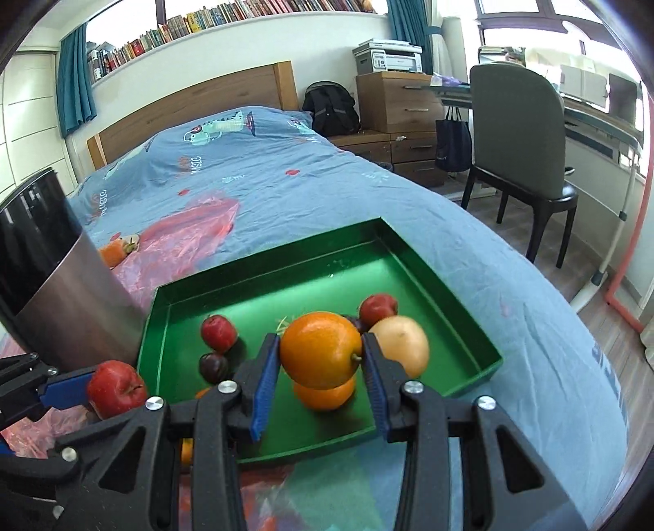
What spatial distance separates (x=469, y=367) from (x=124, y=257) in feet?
1.85

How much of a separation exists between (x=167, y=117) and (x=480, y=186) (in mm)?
2208

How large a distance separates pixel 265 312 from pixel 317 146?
844 mm

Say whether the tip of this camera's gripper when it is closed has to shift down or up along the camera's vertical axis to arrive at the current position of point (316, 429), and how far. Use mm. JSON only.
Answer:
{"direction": "down", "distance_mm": 76}

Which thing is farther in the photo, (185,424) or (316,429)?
(316,429)

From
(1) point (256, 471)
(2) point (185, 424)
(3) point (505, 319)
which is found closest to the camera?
(2) point (185, 424)

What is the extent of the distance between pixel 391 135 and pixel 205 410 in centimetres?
165.9

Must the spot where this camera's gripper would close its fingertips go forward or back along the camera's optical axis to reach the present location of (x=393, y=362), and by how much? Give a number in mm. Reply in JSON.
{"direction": "back", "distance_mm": 36}

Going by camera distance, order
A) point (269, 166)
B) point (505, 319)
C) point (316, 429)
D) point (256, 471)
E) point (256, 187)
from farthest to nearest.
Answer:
point (269, 166) > point (256, 187) > point (505, 319) > point (316, 429) > point (256, 471)

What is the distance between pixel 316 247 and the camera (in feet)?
0.99

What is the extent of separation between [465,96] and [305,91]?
105.1 cm

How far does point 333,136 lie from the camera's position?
1.41 meters

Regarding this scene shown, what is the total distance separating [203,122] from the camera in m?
1.04

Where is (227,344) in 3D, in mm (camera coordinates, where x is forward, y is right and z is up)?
(212, -84, -64)

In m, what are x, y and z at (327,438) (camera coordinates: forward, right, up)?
(0.151, 0.005, -0.116)

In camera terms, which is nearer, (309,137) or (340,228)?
(340,228)

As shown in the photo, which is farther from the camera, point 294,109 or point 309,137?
point 294,109

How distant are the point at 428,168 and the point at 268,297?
5.545 ft

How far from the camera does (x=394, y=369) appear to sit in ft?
0.29

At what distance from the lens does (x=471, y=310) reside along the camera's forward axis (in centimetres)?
20.1

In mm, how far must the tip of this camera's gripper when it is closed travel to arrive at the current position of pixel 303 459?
87

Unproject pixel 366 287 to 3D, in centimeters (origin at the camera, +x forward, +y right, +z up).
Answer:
(25.8, 4.9, -1.4)

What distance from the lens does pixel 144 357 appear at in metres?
0.20

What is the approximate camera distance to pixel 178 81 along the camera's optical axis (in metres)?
1.11

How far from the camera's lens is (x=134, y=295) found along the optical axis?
0.968 feet

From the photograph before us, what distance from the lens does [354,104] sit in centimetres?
148.5

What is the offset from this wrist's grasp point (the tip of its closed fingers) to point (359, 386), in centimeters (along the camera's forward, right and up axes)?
(5.0, 3.0, -5.0)
